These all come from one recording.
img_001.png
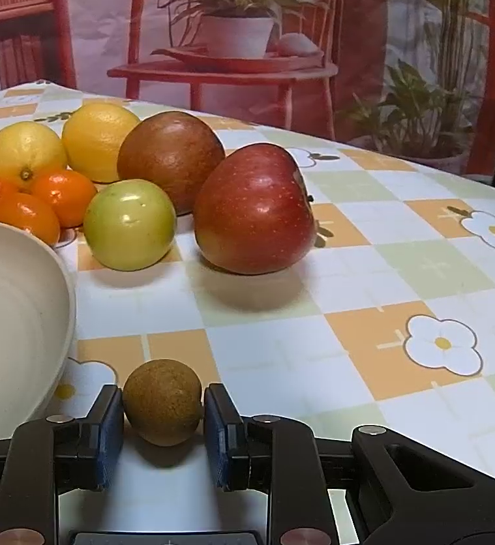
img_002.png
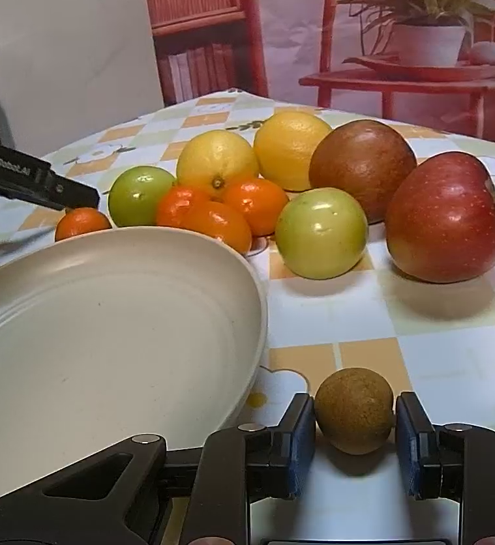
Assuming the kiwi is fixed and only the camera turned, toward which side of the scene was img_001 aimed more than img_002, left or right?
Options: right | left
right
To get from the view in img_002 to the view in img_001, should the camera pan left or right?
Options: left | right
right
